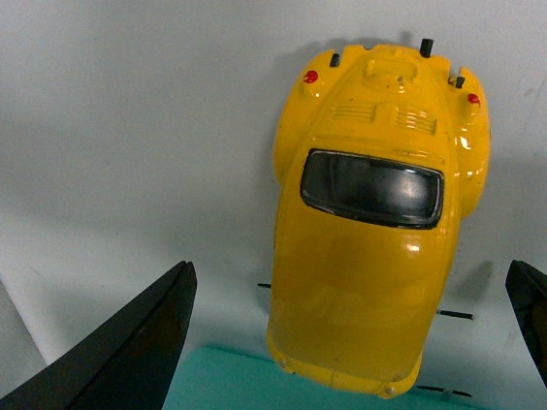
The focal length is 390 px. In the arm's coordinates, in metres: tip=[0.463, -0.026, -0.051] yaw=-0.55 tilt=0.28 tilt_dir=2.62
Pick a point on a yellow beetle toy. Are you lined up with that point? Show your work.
Yellow beetle toy: at (372, 235)
Spot straight below the gripper: (343, 264)
Gap right in the picture ≈ 0.007 m
Gap up in the picture ≈ 0.023 m
Picture right, in the arm's axes = (cos(yaw), sin(yaw)) = (cos(-0.55), sin(-0.55)) = (0.853, -0.523)
Picture up, in the arm's axes = (-sin(yaw), cos(yaw)) = (0.523, 0.853)
Move = gap right * picture right + gap up * picture up = 0.007 * (0.853, -0.523) + 0.023 * (0.523, 0.853) = (0.018, 0.016) m
New position = tip + move = (0.463, -0.026) + (0.018, 0.016) = (0.481, -0.010) m
Distance to move = sqrt(0.018^2 + 0.016^2) = 0.024 m
Lined up (within 0.02 m)? 0.024 >= 0.02, so no
